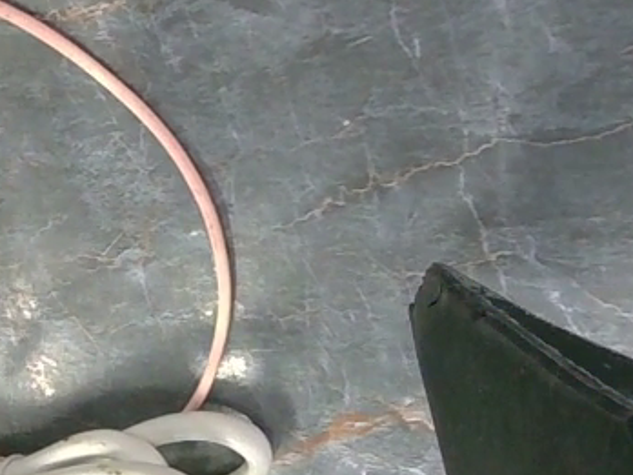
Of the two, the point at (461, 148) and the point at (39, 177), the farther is the point at (39, 177).
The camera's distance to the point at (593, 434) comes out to nine centimetres.
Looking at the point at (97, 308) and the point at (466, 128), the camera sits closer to the point at (466, 128).
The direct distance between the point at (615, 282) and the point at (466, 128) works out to four centimetres.
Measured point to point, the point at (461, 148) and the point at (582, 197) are two centimetres apart.
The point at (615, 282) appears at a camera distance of sixteen centimetres.
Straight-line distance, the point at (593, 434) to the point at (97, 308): thirteen centimetres.
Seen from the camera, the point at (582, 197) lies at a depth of fifteen centimetres.
